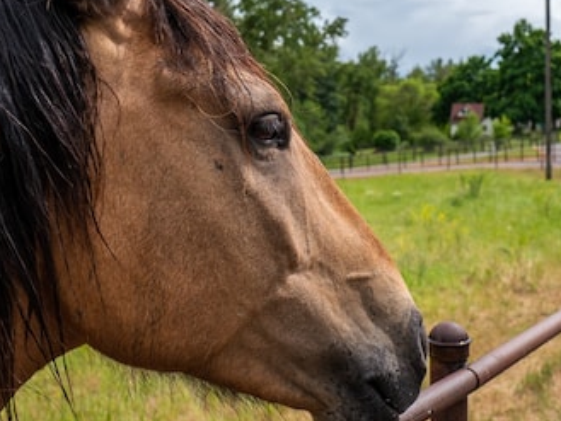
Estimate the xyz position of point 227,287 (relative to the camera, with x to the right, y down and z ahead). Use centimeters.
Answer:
(-10, 14, 128)

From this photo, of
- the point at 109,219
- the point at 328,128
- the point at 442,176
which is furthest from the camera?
the point at 328,128

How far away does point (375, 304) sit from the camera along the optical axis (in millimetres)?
1328

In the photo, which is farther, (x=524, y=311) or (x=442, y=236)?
(x=442, y=236)

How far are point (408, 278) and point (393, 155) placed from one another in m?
33.3

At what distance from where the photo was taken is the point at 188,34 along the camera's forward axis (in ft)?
4.18

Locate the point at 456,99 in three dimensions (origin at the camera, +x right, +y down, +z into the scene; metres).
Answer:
(17.67, -11.13, 67.54)

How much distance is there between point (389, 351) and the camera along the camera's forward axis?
51.5 inches

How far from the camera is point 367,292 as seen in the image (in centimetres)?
133

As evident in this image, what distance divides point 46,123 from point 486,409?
4470 millimetres

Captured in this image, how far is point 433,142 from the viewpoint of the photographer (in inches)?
1905

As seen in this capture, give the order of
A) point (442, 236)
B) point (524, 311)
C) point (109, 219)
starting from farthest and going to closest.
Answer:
point (442, 236) → point (524, 311) → point (109, 219)

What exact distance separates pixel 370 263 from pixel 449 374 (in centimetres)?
41

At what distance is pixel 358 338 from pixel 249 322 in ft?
0.68

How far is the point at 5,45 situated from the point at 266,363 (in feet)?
2.40

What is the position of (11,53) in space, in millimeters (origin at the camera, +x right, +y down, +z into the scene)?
(-448, -262, 1156)

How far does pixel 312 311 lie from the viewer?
51.4 inches

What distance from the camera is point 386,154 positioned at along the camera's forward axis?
40014mm

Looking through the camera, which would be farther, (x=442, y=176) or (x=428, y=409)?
(x=442, y=176)

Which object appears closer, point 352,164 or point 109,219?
point 109,219

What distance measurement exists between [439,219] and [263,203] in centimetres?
1215

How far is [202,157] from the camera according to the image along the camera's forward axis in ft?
4.10

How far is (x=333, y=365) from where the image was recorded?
130 centimetres
